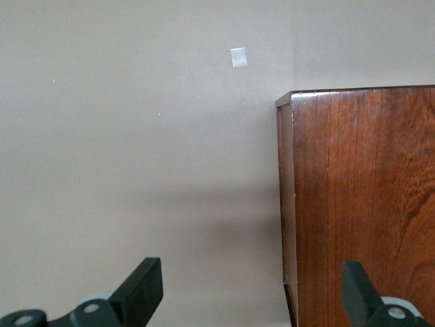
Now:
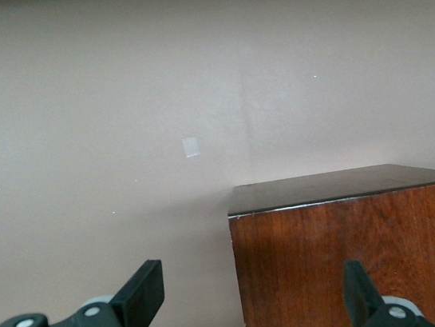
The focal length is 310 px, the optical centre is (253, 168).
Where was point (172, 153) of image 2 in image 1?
[220, 62]
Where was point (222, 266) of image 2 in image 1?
[255, 176]
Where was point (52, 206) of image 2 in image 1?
[101, 103]
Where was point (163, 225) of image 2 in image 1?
[204, 132]
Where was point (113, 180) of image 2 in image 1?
[161, 83]
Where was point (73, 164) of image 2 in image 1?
[123, 63]
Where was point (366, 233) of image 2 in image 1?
[414, 123]
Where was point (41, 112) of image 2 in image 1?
[97, 8]
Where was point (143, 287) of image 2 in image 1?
on the gripper
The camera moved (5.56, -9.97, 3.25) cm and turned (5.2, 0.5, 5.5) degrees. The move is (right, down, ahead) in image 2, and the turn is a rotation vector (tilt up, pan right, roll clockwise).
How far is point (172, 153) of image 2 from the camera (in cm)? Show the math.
Same point in image 1: (220, 62)
Lens distortion: small
With the camera's turn undone = (220, 62) rotated by (-5.2, -0.5, -5.5) degrees = (210, 96)
Shift in y = 96 − 153 = -57 px
Pixels from centre = 96 − 168 = -72 px
Depth = (focal length × move down − pixels from centre × move ahead) / shift = (310 × (-9.97) − (-72) × 3.25) / (-57) = (-3090.7 − (-234)) / (-57) = -2856.7 / (-57) = 50.1 cm
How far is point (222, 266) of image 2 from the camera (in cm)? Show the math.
Same point in image 1: (255, 176)
Lens distortion: small
With the camera's turn undone = (255, 176) rotated by (-5.2, -0.5, -5.5) degrees = (254, 204)
Shift in y = 204 − 266 = -62 px
Pixels from centre = 204 − 168 = 36 px
Depth = (focal length × move down − pixels from centre × move ahead) / shift = (310 × (-9.97) − 36 × 3.25) / (-62) = (-3090.7 − 117) / (-62) = -3207.7 / (-62) = 51.7 cm
